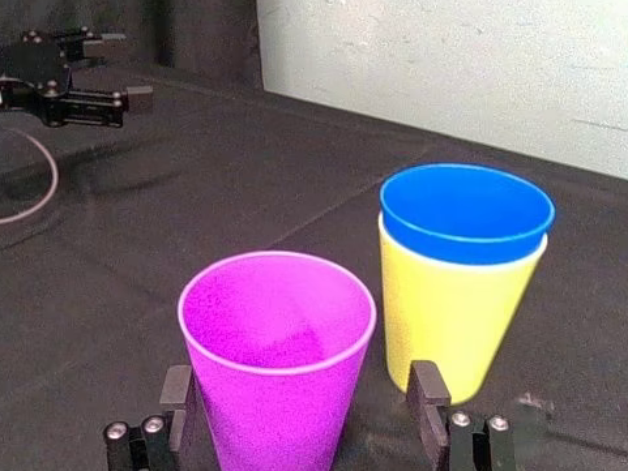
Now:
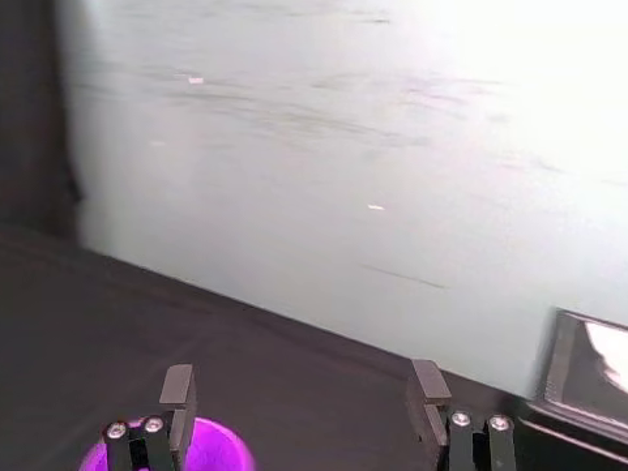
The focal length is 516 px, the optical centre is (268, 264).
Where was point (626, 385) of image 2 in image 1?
out of view
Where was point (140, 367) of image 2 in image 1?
[351, 179]
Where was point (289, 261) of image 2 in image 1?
[479, 121]
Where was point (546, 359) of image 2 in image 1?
out of view
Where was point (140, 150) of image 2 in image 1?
[321, 8]
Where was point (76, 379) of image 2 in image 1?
[291, 185]
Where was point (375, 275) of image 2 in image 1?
[585, 133]
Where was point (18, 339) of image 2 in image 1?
[232, 155]
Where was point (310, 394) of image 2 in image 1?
hidden
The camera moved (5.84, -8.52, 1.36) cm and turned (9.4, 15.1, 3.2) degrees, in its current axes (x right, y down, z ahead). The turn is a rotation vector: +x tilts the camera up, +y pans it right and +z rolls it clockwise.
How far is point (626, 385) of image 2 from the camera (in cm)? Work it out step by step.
In image 1: out of view, so can't triangulate
Depth ≈ 27.2 cm
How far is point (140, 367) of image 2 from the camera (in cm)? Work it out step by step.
In image 1: (351, 179)
Lens distortion: small
With the camera's turn undone = (351, 179) rotated by (-9.4, -15.1, -3.2) degrees = (211, 265)
Disparity in y = 265 - 367 = -102 px
Pixels from centre = 265 - 264 = 1 px
Depth = (focal length · move down - pixels from centre · move ahead) / disparity = (516 · (-8.52) - 1 · 1.36) / (-102) = (-4396.32 - 1.36) / (-102) = -4397.68 / (-102) = 43.1 cm
